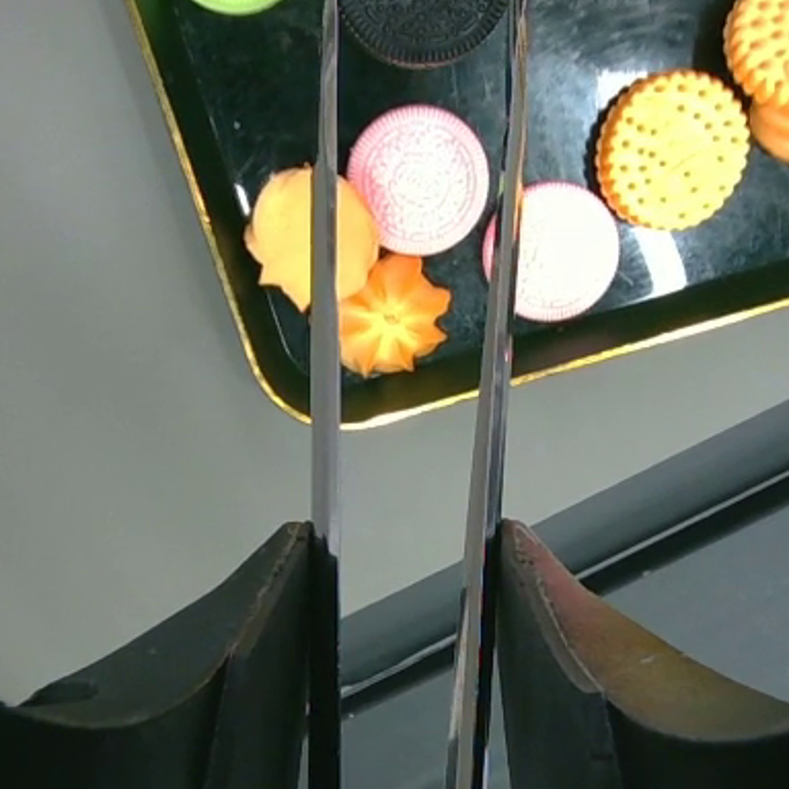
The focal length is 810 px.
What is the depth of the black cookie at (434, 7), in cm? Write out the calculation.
Real span ≈ 3.4 cm
Edges: (342, 7), (506, 7)
Span in the image = 506 - 342 = 164 px
Depth = focal length × real span / span in the image = 810 × 3.4 / 164 = 16.8 cm
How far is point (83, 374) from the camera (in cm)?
27.0
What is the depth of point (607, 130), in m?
0.250
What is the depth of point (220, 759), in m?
0.073
